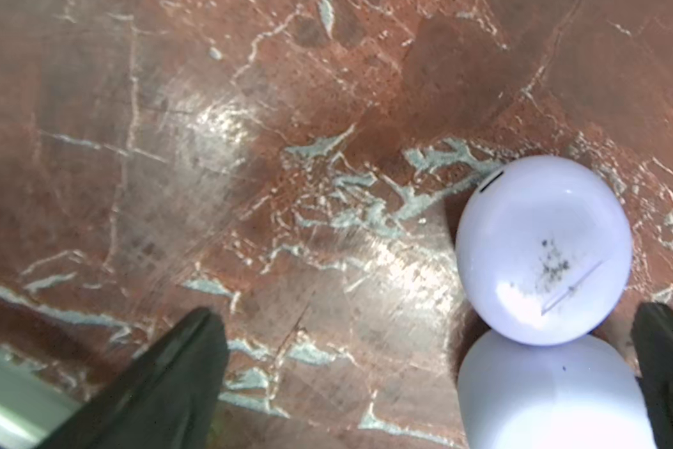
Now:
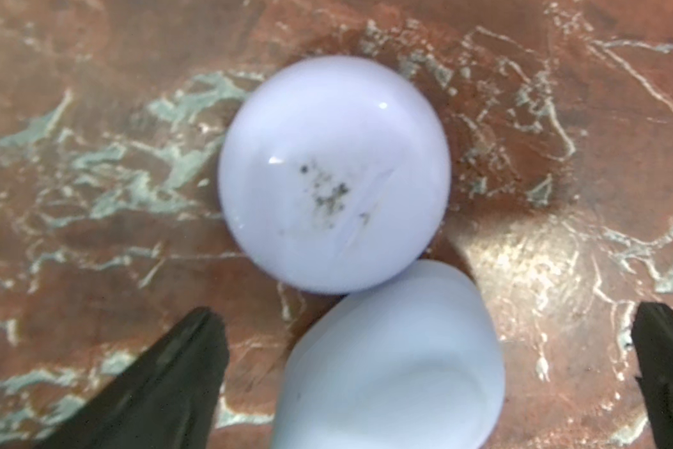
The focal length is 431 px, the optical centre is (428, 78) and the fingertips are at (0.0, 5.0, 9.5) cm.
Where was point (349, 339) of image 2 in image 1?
[526, 383]
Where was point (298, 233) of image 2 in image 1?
[524, 288]
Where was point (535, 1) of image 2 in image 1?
out of view
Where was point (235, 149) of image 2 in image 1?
[490, 210]
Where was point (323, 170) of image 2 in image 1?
[556, 247]
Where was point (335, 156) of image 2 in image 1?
[567, 239]
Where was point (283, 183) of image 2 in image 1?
[526, 249]
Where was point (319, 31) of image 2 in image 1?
[543, 130]
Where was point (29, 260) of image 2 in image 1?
[271, 247]
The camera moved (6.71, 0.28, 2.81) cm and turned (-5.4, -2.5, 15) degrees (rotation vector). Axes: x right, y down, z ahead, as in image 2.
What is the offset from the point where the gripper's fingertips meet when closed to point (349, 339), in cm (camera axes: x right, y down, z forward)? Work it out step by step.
Same point in image 1: (526, 383)
Lens distortion: small
With the camera's turn undone = (526, 383) rotated by (5.4, 2.5, -15) degrees = (607, 294)
Parallax in x = 607 - 349 = 258 px
Pixels from centre = 607 - 428 = 179 px
Depth = (focal length × move right - pixels from centre × move ahead) / parallax = (431 × 6.71 - 179 × 2.81) / 258 = (2892.01 - 502.99) / 258 = 2389.02 / 258 = 9.3 cm
Right of the camera ≈ -1.7 cm
Down from the camera ≈ 5.3 cm
From the fingertips = (right, down, depth) - fingertips = (-1.7, 5.3, 9.3) - (0.0, 5.0, 9.5) = (-1.7, 0.3, -0.2) cm
Is that point where the fingertips would close? yes
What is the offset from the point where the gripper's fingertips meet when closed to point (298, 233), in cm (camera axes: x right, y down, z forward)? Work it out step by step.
Same point in image 1: (524, 288)
Lens distortion: small
With the camera's turn undone = (524, 288) rotated by (5.4, 2.5, -15) degrees = (585, 210)
Parallax in x = 585 - 298 = 287 px
Pixels from centre = 585 - 428 = 157 px
Depth = (focal length × move right - pixels from centre × move ahead) / parallax = (431 × 6.71 - 157 × 2.81) / 287 = (2892.01 - 441.17) / 287 = 2450.84 / 287 = 8.5 cm
Right of the camera ≈ -2.6 cm
Down from the camera ≈ 2.9 cm
From the fingertips = (right, down, depth) - fingertips = (-2.6, 2.9, 8.5) - (0.0, 5.0, 9.5) = (-2.6, -2.1, -1.0) cm
Is that point where the fingertips would close? no
